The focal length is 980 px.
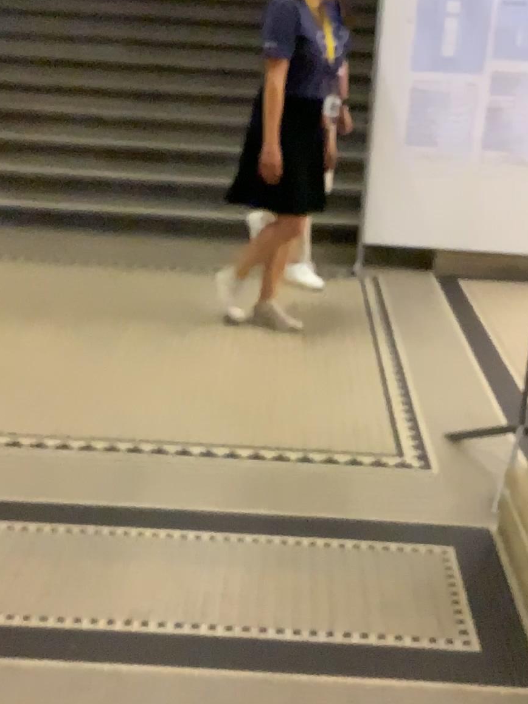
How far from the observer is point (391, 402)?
12.2 ft

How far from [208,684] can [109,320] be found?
259cm

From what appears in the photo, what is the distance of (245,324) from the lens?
450 centimetres

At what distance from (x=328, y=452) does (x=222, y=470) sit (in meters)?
0.38

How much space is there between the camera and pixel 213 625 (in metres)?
2.36

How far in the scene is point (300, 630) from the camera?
2.35 metres

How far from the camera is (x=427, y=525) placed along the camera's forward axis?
2.85 metres

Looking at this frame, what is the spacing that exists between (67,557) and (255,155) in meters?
2.18

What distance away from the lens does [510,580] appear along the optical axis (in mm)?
2556

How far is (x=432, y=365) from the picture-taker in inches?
162

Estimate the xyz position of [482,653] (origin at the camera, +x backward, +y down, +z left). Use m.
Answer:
(-2.29, 0.70, -0.51)

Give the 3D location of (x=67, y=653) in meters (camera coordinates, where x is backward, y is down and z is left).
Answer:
(-2.23, 0.68, 0.44)

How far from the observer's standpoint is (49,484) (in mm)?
2987

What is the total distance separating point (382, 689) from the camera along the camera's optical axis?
216 cm

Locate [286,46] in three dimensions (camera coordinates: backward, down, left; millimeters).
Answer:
(-4145, -1296, -97)
